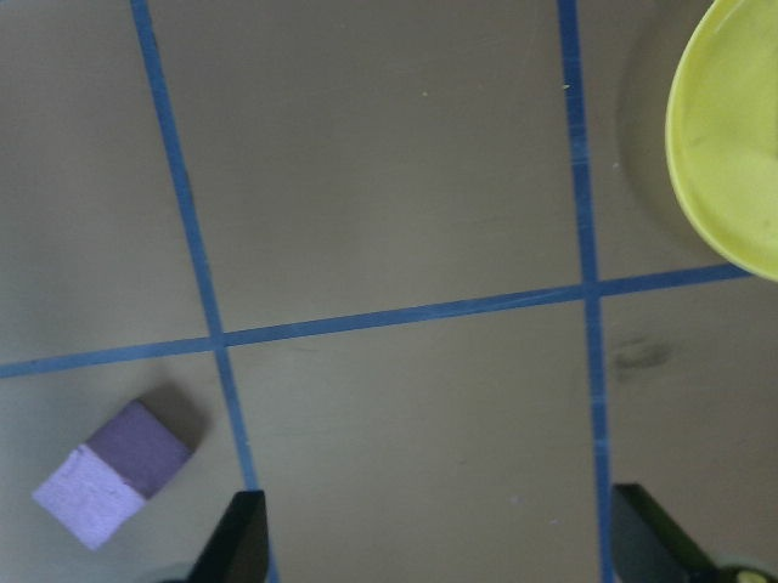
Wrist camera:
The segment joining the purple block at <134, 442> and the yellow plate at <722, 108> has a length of 41 centimetres.
